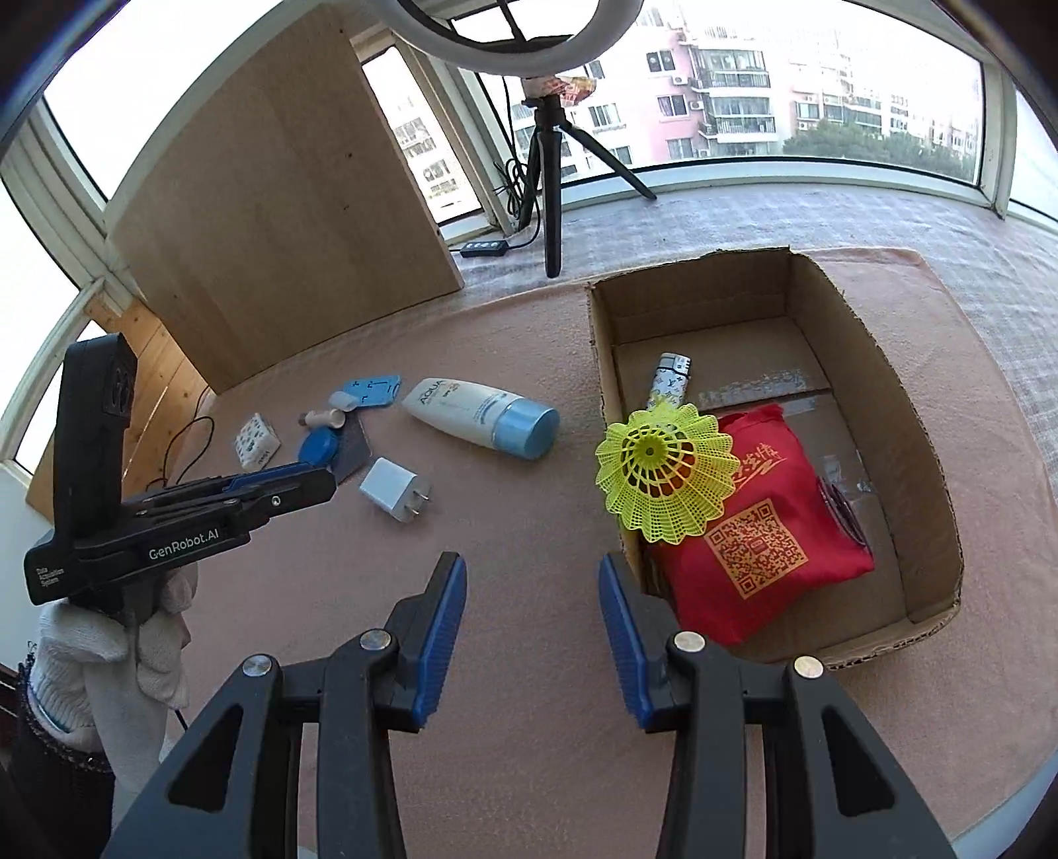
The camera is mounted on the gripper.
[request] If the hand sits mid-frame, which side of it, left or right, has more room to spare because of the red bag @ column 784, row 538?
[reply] left
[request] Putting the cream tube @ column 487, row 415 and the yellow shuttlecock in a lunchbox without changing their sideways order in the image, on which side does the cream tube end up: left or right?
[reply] left
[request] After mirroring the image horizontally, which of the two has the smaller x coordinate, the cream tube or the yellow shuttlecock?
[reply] the yellow shuttlecock
